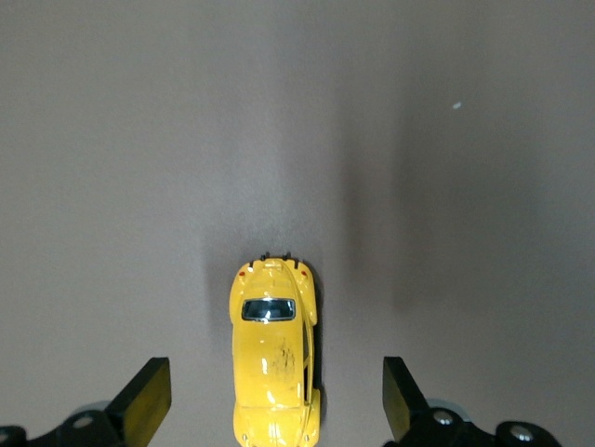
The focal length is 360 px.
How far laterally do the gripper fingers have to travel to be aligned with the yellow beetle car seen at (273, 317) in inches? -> 0.1 inches to the left.
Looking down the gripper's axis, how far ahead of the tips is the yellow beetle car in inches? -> About 0.4 inches.
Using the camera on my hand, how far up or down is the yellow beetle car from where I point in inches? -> 0.7 inches up.
